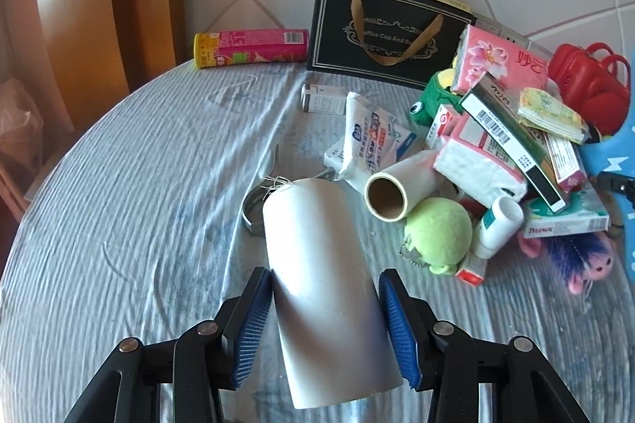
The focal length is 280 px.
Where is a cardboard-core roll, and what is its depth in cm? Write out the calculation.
Pixel: (400, 187)
Endpoints: (394, 163), (415, 206)
Size in pixels = √((415 − 394)² + (206 − 163)²) = 48 px
Actual size ≈ 4.3 cm
Depth = focal length × actual size ÷ size in pixels = 280 × 4.3 ÷ 48 = 25.1 cm
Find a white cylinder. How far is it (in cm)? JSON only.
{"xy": [323, 282], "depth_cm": 10.3}
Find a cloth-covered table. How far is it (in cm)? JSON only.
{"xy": [129, 232], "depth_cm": 22.6}
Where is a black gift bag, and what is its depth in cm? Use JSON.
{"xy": [386, 29], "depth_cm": 39.8}
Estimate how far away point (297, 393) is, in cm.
8.9
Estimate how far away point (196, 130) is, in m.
0.329
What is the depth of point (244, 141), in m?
0.323
